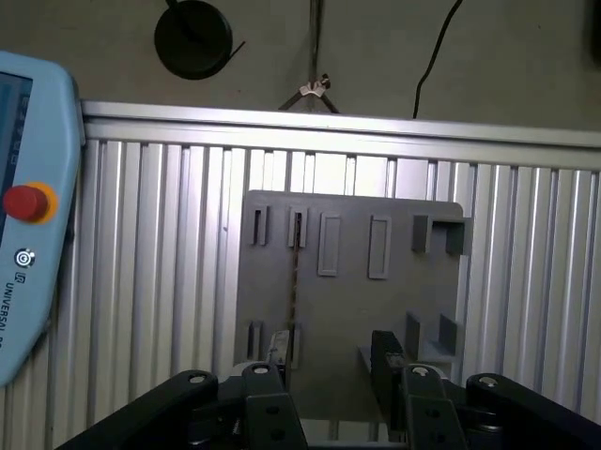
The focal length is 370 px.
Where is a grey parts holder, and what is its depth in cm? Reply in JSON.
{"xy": [378, 258], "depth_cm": 34.3}
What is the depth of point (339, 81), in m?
1.137
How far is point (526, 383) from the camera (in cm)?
36.0
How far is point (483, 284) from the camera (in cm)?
35.9
